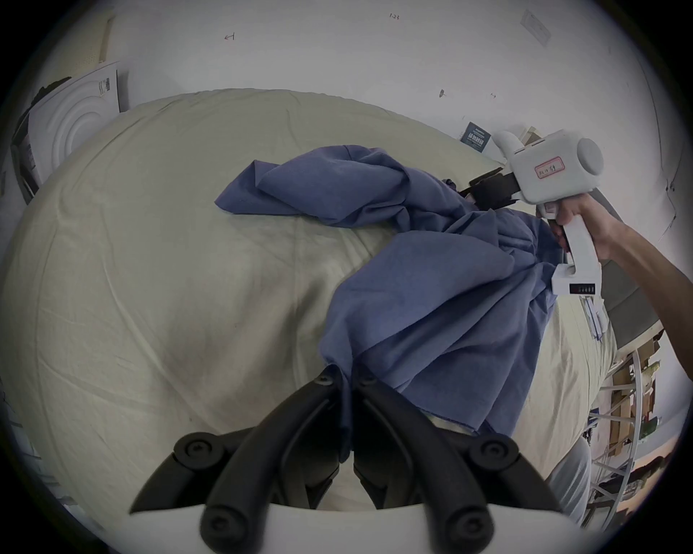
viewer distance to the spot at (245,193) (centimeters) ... 15
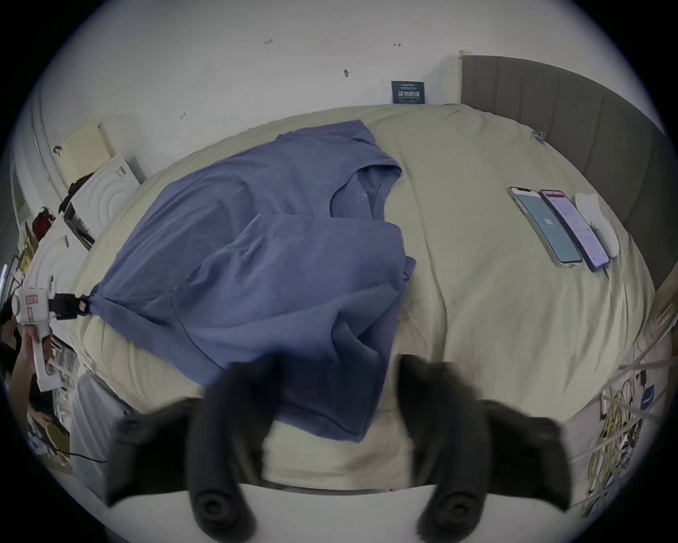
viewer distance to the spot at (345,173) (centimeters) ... 26
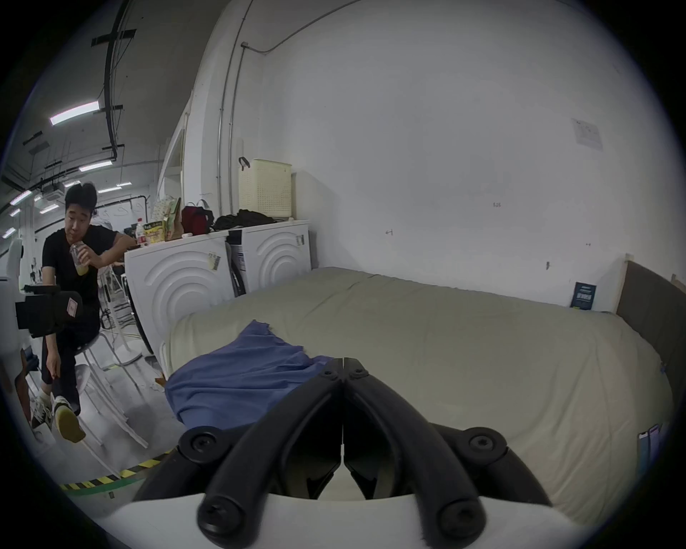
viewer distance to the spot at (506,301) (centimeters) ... 76
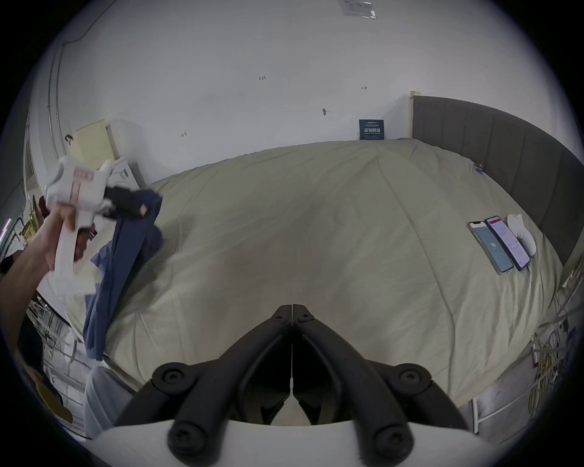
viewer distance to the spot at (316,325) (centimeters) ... 8
